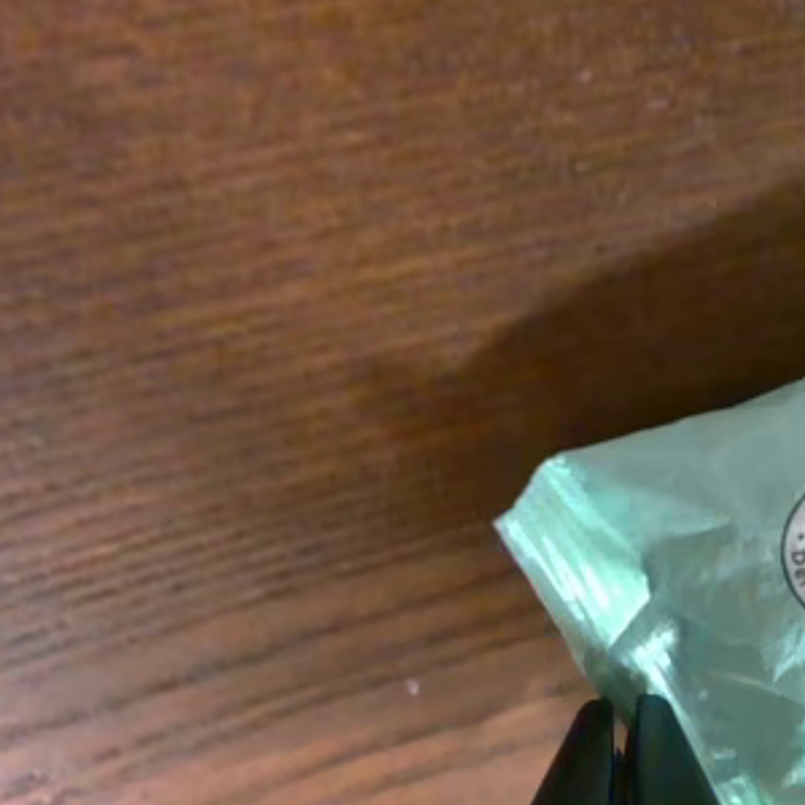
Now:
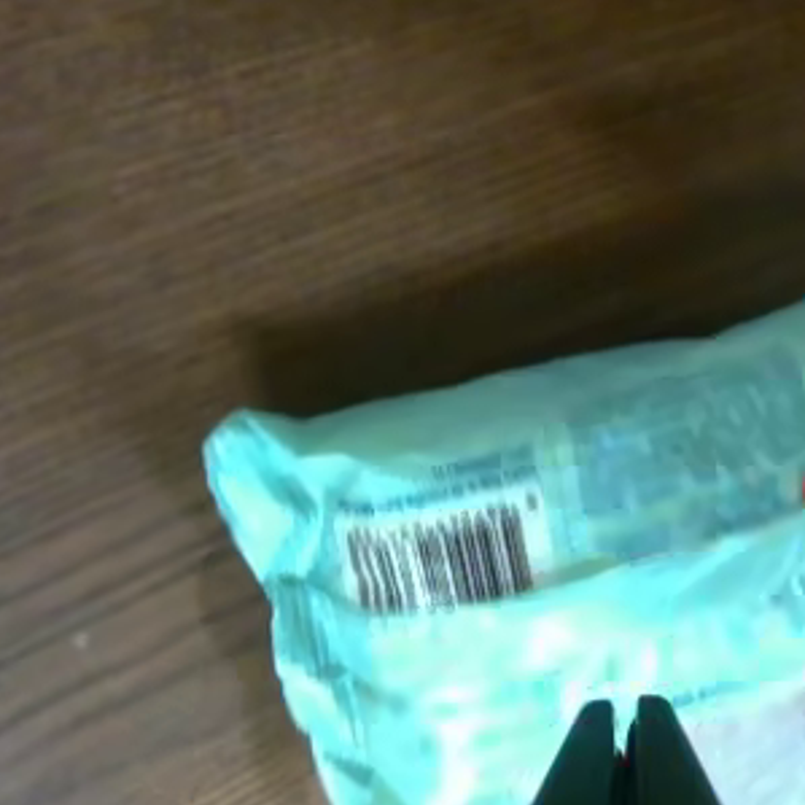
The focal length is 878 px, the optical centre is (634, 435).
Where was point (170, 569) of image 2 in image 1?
[520, 625]
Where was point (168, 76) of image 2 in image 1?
[651, 56]
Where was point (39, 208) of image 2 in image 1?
[490, 188]
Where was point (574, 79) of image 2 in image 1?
out of view
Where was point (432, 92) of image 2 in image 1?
out of view
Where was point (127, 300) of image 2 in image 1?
[551, 305]
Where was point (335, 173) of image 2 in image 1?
[796, 191]
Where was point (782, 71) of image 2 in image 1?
out of view
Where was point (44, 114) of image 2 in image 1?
[520, 83]
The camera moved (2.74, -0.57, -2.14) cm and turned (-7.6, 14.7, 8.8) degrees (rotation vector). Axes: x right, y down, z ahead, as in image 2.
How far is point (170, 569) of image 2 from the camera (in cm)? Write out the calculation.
In image 1: (520, 625)
Lens distortion: small
Corrected for the turn = (520, 625) rotated by (7.6, -14.7, -8.8) degrees = (307, 548)
Shift in x = 307 - 170 = 137 px
Pixels from centre = 307 - 634 = -327 px
Depth = (focal length * move right - pixels from centre * move ahead) / shift = (878 * 2.74 - (-327) * (-2.14)) / 137 = (2405.72 - 699.78) / 137 = 1705.94 / 137 = 12.5 cm
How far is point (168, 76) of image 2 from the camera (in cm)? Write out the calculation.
In image 1: (651, 56)
Lens distortion: small
Corrected for the turn = (651, 56) rotated by (7.6, -14.7, -8.8) degrees = (339, -90)
Shift in x = 339 - 168 = 171 px
Pixels from centre = 339 - 634 = -295 px
Depth = (focal length * move right - pixels from centre * move ahead) / shift = (878 * 2.74 - (-295) * (-2.14)) / 171 = (2405.72 - 631.3) / 171 = 1774.42 / 171 = 10.4 cm
